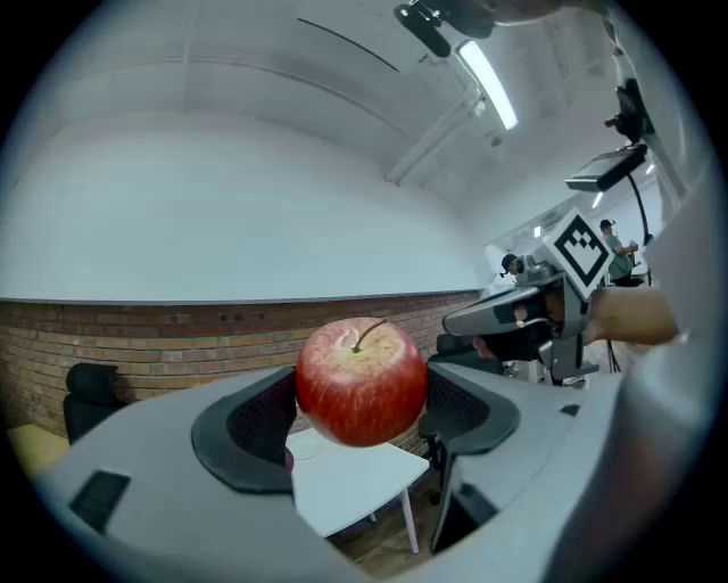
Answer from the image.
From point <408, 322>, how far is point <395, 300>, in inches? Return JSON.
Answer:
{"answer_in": 8.8}
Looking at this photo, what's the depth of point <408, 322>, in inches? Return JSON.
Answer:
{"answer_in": 54.0}
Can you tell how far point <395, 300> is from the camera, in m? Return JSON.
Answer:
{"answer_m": 1.361}
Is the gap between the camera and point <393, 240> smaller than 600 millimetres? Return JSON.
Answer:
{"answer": false}
